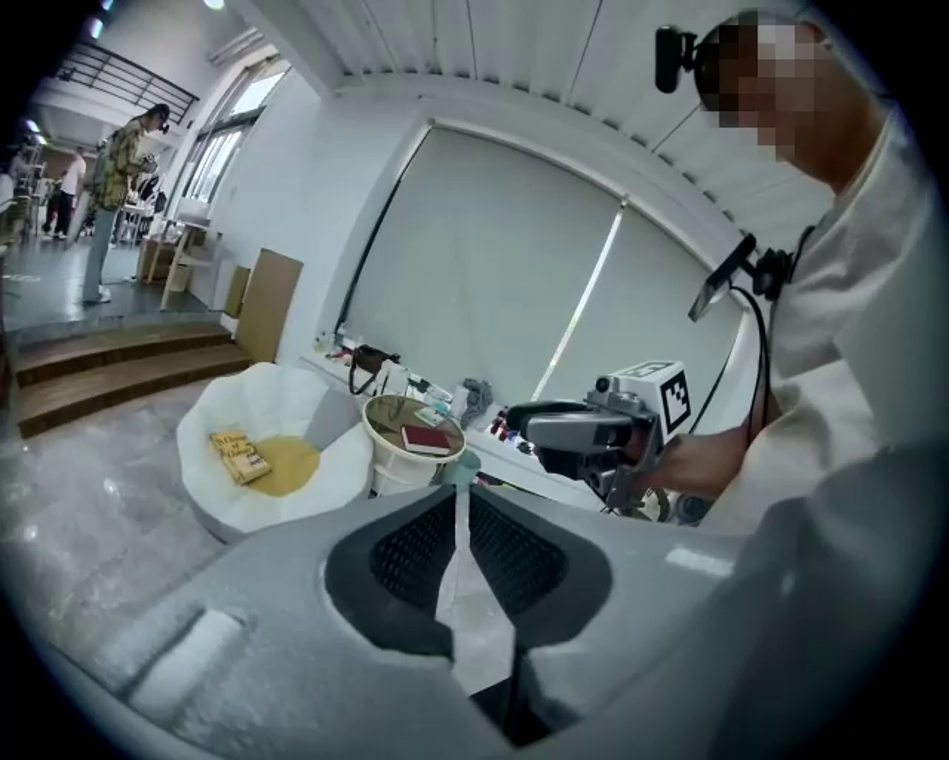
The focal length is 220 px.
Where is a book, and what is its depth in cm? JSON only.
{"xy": [420, 440], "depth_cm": 101.3}
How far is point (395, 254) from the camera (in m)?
1.58
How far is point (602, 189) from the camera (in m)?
1.31
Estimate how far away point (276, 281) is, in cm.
141.9
